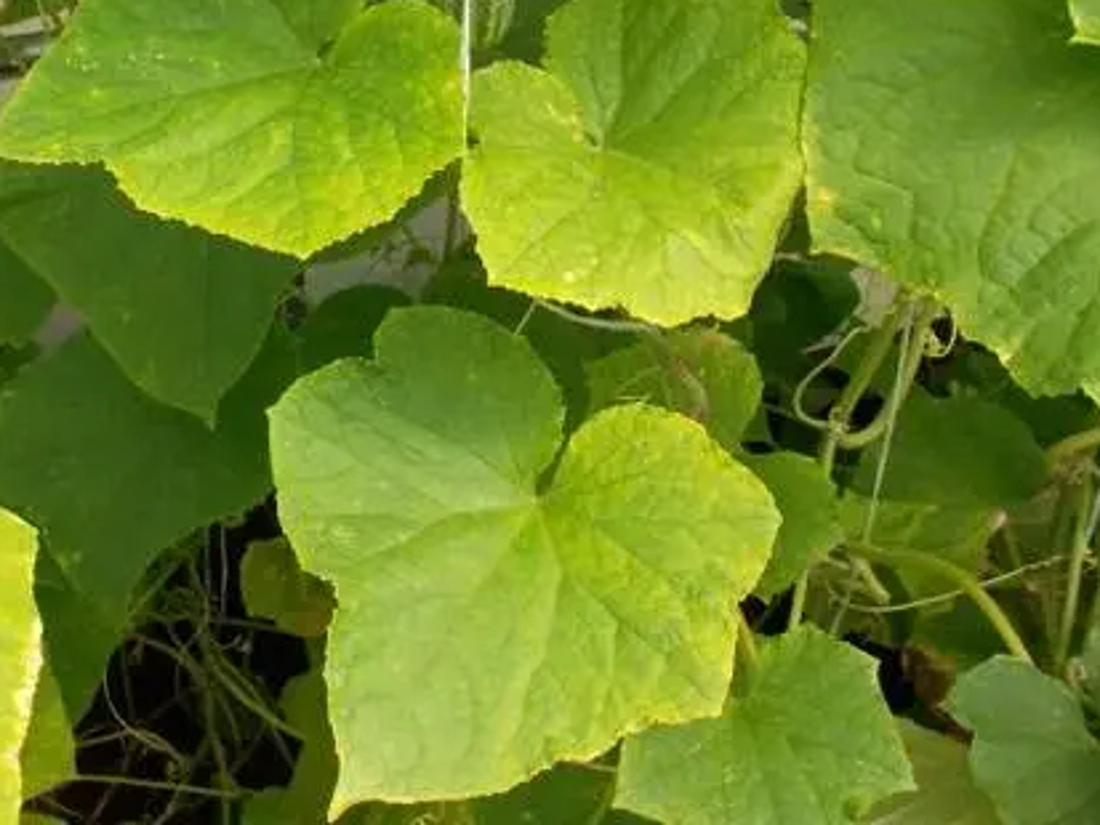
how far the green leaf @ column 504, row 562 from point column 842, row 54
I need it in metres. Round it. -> 0.23 m.
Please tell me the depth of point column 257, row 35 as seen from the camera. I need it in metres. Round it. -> 0.96 m.
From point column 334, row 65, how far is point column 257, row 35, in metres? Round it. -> 0.03 m.
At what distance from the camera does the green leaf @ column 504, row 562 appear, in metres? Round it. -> 0.93 m.
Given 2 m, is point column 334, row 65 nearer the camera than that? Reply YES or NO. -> YES.
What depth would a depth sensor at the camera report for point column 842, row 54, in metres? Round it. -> 0.96 m.
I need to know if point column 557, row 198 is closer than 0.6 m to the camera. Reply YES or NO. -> NO.
